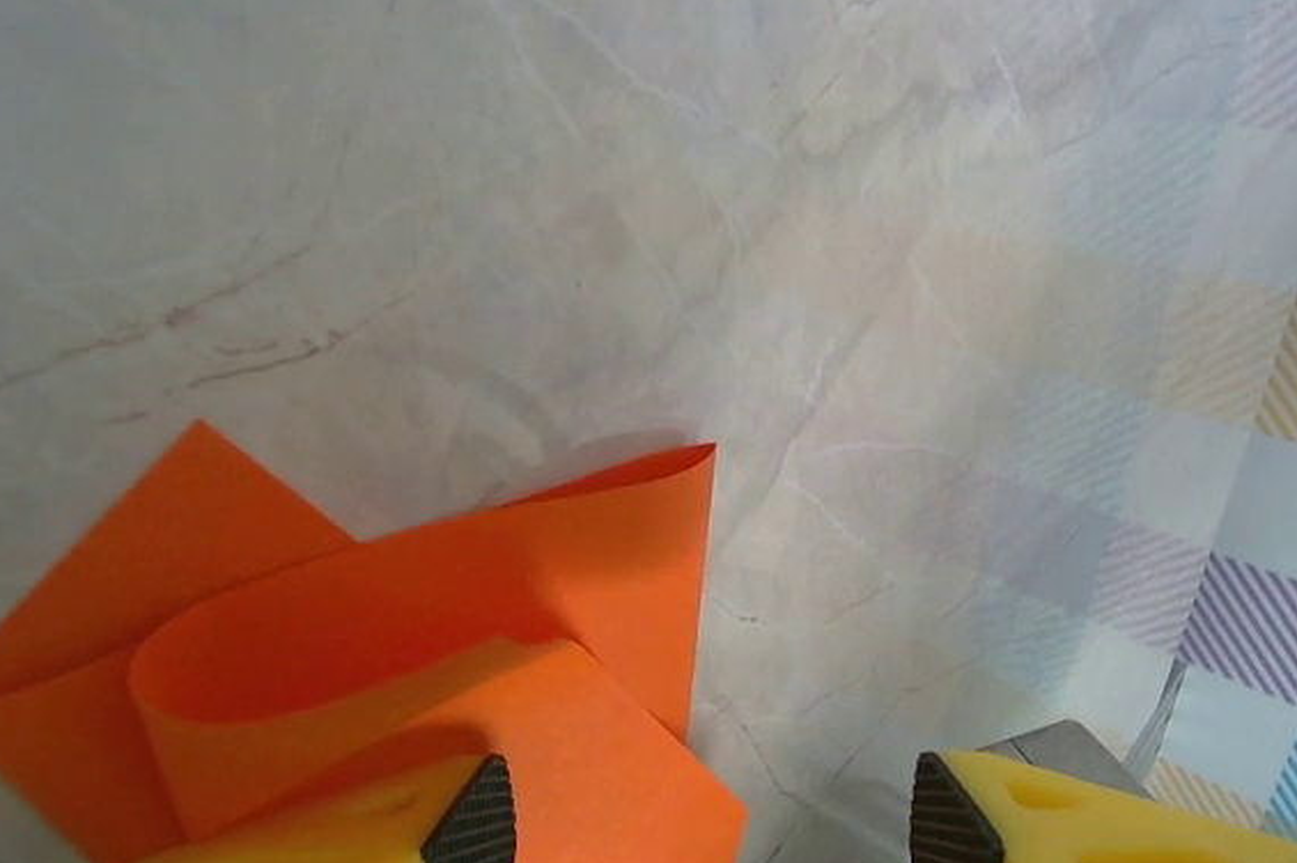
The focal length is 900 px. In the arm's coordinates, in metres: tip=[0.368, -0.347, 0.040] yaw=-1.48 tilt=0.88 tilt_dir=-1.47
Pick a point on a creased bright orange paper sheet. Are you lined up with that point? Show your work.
Creased bright orange paper sheet: pixel (187, 687)
Going straight down, the gripper lands at: (586, 720)
Offset right in the picture: about -0.037 m
Offset up in the picture: about 0.027 m
Picture right, in the arm's axes = (cos(yaw), sin(yaw)) = (cos(-1.48), sin(-1.48)) = (0.091, -0.996)
Picture up, in the arm's axes = (-sin(yaw), cos(yaw)) = (0.996, 0.091)
Move = offset right * picture right + offset up * picture up = -0.037 * (0.091, -0.996) + 0.027 * (0.996, 0.091) = (0.024, 0.039) m
New position = tip + move = (0.368, -0.347) + (0.024, 0.039) = (0.392, -0.308) m
Length of the move = sqrt(0.024^2 + 0.039^2) = 0.046 m
Lined up (within 0.02 m)? 0.046 >= 0.02, so no
